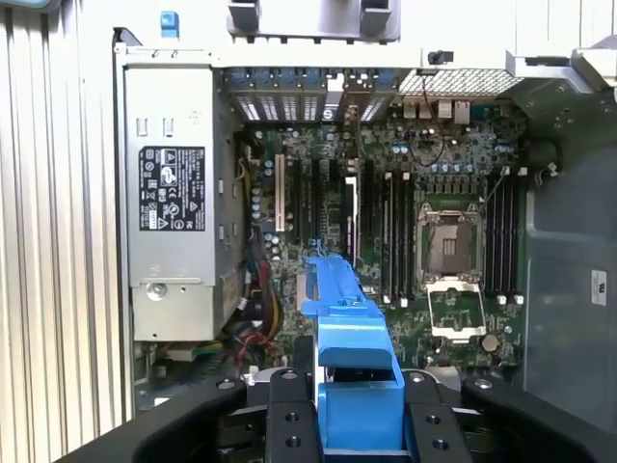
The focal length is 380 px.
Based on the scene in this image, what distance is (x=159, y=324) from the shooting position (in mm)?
299

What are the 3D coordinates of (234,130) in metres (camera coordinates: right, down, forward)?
(-0.074, -0.107, 0.383)

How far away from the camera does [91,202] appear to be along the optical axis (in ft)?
1.52

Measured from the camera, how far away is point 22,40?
1.453ft

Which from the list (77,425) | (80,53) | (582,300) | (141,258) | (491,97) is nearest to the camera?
(141,258)

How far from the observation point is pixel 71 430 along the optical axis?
1.564 feet

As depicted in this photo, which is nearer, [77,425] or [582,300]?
[582,300]

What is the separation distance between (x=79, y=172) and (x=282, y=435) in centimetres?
47.7

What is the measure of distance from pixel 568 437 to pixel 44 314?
1.783ft

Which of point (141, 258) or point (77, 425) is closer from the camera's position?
point (141, 258)

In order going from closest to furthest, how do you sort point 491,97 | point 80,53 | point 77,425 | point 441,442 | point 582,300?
point 441,442, point 582,300, point 491,97, point 80,53, point 77,425

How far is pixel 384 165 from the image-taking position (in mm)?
441

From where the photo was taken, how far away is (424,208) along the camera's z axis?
0.45m

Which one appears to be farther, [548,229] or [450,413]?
[548,229]

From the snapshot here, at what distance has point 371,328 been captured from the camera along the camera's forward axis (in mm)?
115

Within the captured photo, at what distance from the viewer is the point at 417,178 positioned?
1.452 feet

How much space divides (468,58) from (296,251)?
256 mm

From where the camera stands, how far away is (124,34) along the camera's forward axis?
11.26 inches

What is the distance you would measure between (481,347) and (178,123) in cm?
41.1

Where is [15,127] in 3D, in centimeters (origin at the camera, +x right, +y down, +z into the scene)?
(-35.3, -13.2, 45.6)

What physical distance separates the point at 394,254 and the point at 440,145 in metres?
0.14

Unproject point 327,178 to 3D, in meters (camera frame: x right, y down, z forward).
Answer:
(0.022, -0.067, 0.441)

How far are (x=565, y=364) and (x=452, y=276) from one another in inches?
5.52
